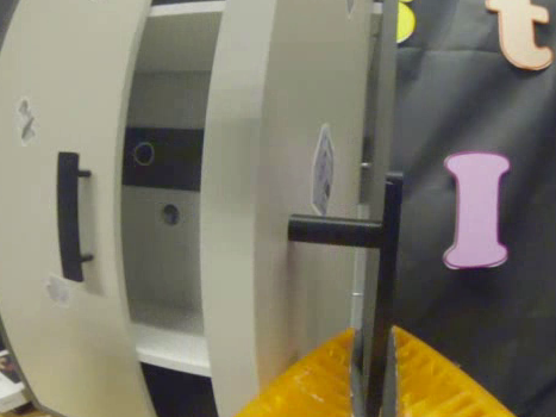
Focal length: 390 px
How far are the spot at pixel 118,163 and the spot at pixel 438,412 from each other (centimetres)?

38.6 cm.

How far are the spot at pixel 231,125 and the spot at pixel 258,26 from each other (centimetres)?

3.5 cm.

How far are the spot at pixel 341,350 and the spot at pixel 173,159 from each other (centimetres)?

65.4 cm.

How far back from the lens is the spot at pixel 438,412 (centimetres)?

7.5 cm.

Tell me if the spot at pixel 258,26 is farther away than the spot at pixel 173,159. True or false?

False.

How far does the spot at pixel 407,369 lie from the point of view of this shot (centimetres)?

10.0 cm.

